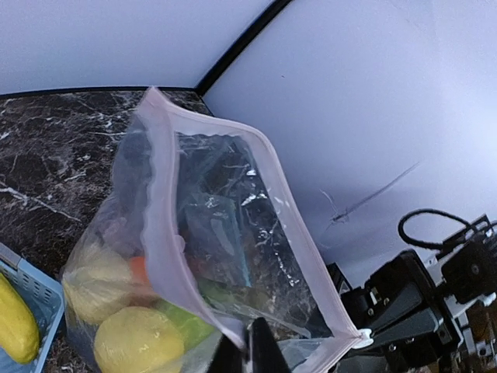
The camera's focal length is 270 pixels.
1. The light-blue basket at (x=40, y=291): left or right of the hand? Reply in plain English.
The lateral correction needed for the light-blue basket at (x=40, y=291) is to the left.
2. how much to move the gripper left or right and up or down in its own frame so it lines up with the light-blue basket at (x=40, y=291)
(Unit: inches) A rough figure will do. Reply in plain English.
To line the gripper up with the light-blue basket at (x=40, y=291) in its own frame, it should move 9 in to the left and 4 in down.
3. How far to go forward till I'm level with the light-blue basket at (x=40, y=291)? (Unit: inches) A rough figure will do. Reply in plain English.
The gripper's remaining advance to be level with the light-blue basket at (x=40, y=291) is 3 in.
